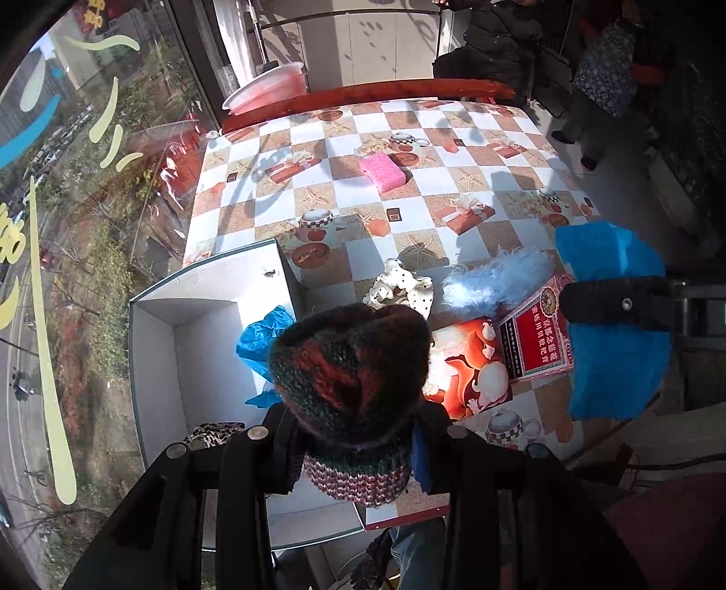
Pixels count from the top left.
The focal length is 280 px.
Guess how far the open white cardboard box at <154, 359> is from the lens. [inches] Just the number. 10.8
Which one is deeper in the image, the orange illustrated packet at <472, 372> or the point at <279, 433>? orange illustrated packet at <472, 372>
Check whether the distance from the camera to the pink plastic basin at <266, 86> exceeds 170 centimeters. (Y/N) N
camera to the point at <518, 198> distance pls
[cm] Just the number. 39.5
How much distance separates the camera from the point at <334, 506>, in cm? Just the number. 24.9
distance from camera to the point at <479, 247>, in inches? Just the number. 14.3
